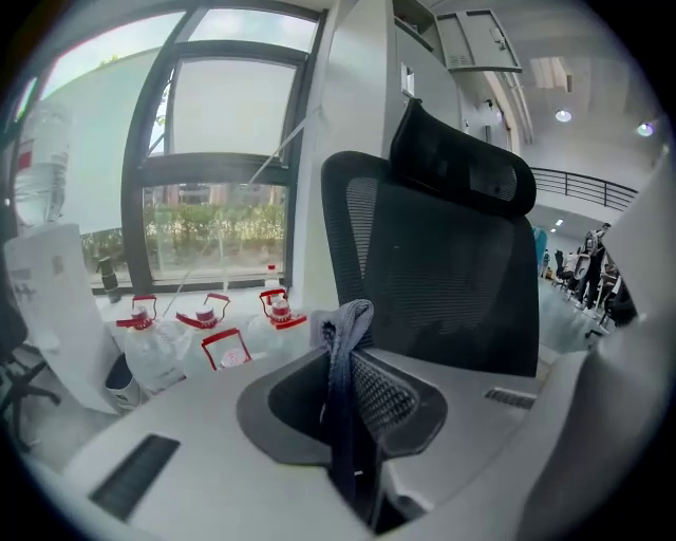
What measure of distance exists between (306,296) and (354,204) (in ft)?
2.099

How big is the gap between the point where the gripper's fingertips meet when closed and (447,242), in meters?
0.247

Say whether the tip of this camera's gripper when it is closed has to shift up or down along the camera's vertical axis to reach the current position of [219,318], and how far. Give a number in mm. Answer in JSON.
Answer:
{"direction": "down", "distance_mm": 136}

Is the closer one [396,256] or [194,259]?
[396,256]

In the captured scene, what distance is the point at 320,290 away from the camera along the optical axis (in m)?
0.728

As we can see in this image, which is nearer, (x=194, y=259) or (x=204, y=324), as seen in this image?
(x=204, y=324)

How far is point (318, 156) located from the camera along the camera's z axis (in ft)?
1.748

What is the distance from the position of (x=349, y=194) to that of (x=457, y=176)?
200 millimetres

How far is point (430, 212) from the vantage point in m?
0.240

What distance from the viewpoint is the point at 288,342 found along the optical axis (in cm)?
48.2

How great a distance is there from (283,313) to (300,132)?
0.973m

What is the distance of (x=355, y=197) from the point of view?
21.8 centimetres

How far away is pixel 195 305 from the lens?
0.607 m

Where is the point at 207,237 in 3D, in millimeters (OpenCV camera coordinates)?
(-751, -185, 779)

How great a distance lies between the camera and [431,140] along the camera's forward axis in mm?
182

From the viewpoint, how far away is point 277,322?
1.739 ft

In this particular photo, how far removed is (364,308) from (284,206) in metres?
0.974

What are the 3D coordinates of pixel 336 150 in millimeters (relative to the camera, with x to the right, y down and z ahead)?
(0, -346, 407)

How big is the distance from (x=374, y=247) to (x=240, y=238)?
91.9cm

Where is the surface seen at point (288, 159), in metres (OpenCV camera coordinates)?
(-0.269, -0.622, 0.784)

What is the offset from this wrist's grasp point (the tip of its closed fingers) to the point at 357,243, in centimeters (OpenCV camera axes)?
(2.0, -8.8, 10.3)

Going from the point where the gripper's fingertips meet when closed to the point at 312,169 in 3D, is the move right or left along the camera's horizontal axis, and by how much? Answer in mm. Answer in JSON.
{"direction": "left", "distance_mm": 107}

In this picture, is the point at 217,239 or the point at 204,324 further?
the point at 217,239

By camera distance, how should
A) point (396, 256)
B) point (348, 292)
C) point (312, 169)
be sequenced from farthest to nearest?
point (312, 169)
point (396, 256)
point (348, 292)

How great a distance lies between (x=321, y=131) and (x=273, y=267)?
59.9 centimetres

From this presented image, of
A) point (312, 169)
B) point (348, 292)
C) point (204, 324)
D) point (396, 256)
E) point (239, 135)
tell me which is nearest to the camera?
point (348, 292)

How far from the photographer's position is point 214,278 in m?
0.821
